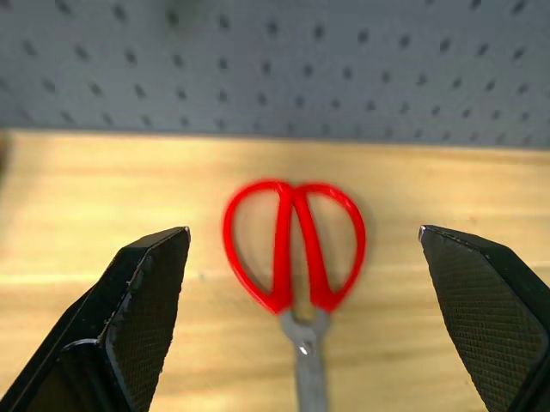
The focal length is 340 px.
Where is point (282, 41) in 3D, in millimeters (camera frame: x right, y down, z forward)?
(4, -94, 191)

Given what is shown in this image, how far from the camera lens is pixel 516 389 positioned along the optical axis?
63 millimetres

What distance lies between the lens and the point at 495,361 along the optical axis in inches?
2.73

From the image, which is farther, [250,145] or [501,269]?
[250,145]

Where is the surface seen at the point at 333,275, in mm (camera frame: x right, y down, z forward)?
(35, 41, 202)

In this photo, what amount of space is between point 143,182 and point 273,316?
0.114m

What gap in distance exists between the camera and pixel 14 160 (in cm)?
21.0

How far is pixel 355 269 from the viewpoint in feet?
0.660

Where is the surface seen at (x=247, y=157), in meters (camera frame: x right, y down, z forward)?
(-0.018, -0.034, 0.232)

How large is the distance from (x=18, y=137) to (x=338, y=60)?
20.9 centimetres

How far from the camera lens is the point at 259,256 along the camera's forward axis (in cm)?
20.3

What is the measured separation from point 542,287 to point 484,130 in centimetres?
23.9

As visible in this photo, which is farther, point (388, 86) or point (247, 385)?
point (388, 86)

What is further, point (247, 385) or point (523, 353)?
point (247, 385)

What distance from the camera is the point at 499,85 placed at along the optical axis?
229 mm

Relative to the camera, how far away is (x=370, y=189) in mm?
233

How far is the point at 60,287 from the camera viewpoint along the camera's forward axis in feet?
0.586

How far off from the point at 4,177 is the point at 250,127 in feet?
0.517

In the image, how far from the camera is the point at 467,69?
21.6 cm

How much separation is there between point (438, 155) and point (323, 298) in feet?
0.488

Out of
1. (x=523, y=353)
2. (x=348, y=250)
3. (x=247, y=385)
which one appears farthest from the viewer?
(x=348, y=250)

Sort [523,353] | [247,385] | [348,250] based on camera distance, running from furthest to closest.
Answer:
[348,250], [247,385], [523,353]

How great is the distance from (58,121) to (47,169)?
42 millimetres
